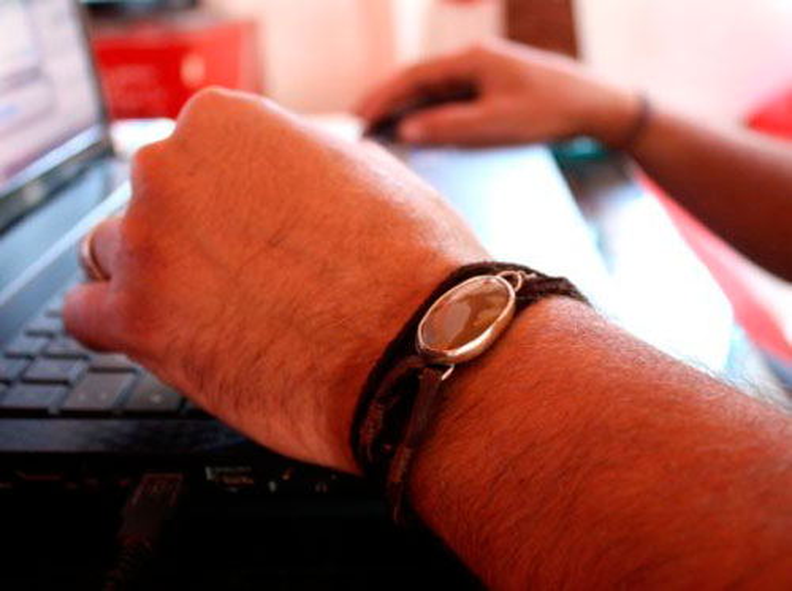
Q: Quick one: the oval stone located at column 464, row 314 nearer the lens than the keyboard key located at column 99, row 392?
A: yes
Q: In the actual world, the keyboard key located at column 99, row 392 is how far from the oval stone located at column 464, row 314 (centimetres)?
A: 10.5 centimetres
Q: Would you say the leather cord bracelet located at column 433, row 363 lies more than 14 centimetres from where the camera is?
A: yes
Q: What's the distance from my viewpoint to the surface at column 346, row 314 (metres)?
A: 0.267 metres
